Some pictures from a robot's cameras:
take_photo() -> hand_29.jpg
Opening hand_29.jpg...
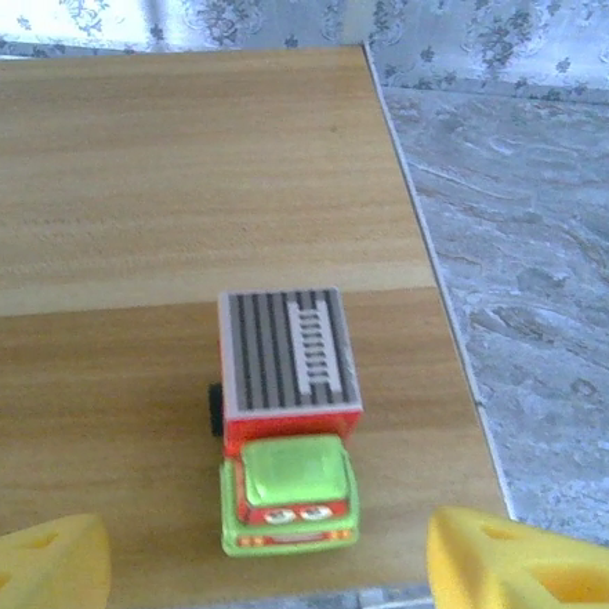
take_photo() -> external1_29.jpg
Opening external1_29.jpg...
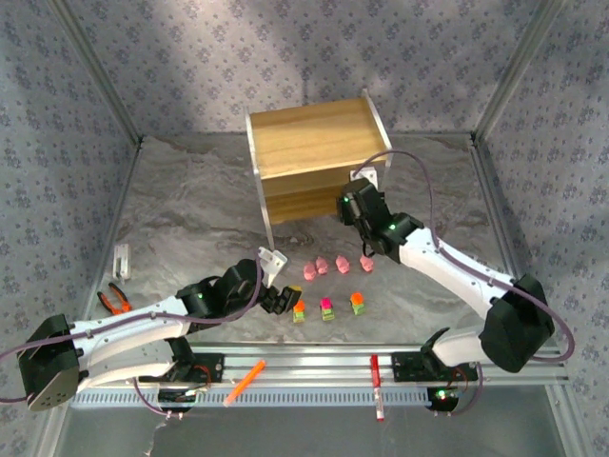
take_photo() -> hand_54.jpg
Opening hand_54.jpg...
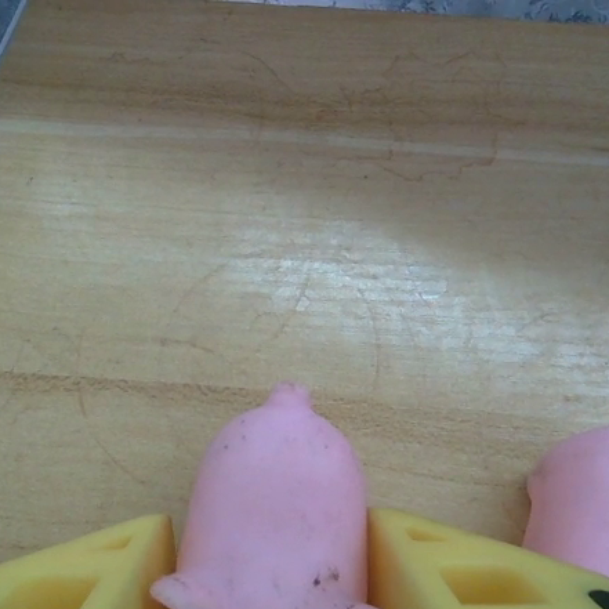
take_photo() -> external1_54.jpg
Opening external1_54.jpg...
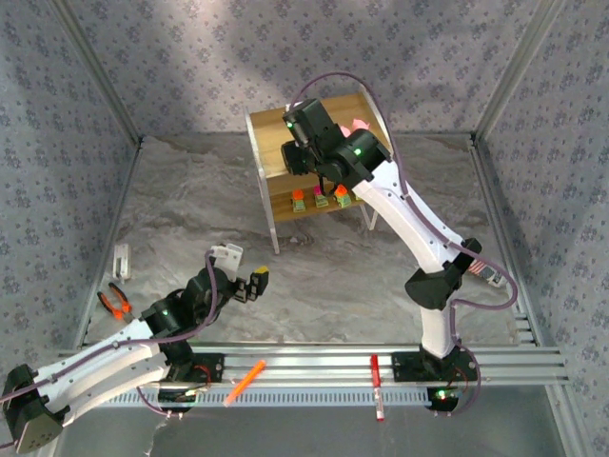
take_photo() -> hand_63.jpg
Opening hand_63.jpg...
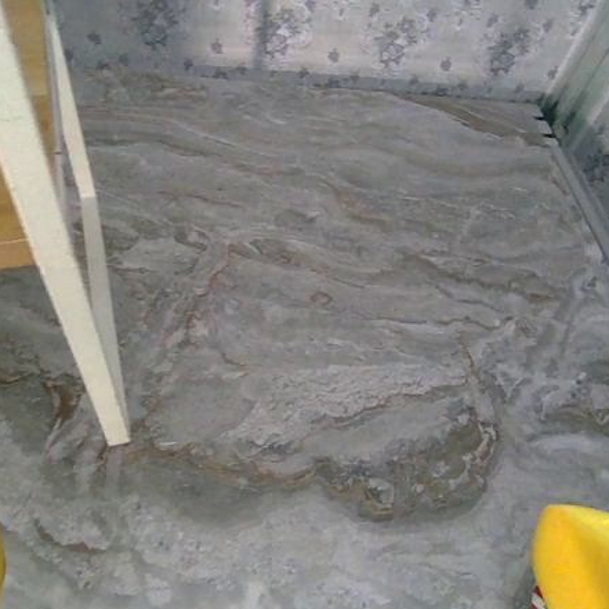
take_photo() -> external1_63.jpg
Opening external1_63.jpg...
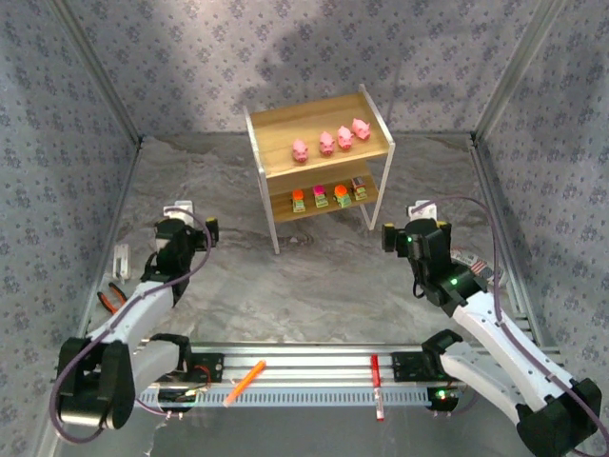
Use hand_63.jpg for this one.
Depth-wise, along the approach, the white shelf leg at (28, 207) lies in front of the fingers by 8.2 cm.
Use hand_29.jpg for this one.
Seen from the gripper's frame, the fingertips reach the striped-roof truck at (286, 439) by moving 0.4 cm to the right, 0.7 cm up and 1.8 cm forward.
